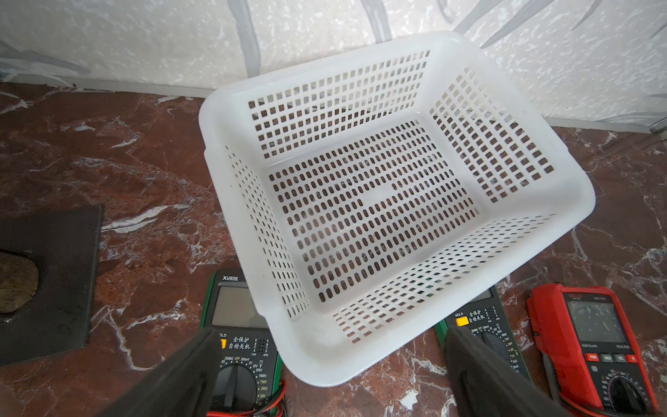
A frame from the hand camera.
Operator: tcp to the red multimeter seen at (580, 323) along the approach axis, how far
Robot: about 0.112 metres
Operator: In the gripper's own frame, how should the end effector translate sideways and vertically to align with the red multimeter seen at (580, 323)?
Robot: right by 0.273 metres, then down by 0.134 metres
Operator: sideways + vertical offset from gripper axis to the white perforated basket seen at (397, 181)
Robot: right by 0.094 metres, then down by 0.032 metres
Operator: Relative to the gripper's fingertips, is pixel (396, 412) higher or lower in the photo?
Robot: lower
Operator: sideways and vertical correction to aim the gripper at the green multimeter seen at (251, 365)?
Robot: left by 0.075 metres, then down by 0.133 metres
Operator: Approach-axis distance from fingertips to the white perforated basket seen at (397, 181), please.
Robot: about 0.251 metres
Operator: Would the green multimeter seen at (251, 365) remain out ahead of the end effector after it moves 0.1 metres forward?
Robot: no
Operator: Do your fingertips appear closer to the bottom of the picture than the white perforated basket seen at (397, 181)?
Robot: yes
